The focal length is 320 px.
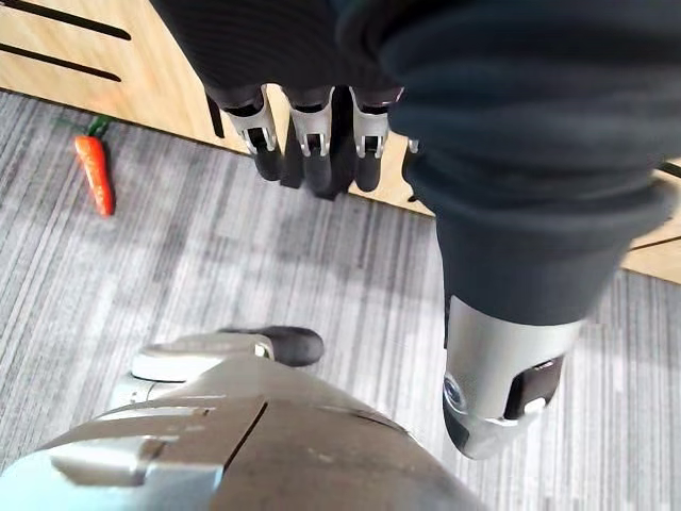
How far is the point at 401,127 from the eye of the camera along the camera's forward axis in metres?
0.067

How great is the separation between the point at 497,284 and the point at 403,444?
116 mm

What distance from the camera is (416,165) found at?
0.072m

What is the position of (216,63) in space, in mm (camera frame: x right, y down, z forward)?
(-32, -48, 77)

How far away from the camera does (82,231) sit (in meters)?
0.578

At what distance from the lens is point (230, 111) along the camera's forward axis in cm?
11.7

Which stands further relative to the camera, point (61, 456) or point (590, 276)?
point (61, 456)

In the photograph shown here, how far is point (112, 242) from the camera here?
58.3 centimetres

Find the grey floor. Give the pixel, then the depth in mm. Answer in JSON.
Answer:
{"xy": [319, 266], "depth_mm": 643}

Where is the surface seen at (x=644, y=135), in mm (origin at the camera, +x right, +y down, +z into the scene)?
(41, -18, 44)

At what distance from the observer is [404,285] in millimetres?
672

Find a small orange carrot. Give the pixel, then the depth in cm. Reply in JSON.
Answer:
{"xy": [96, 176], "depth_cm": 59.3}

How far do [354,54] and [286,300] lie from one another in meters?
0.577

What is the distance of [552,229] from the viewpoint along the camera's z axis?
0.186 ft

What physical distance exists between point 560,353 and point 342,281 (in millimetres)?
567

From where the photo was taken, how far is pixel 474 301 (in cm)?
7.8

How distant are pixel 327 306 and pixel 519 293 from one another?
572 millimetres

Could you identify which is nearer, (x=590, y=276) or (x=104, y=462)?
(x=590, y=276)

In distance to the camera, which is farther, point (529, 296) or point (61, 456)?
point (61, 456)
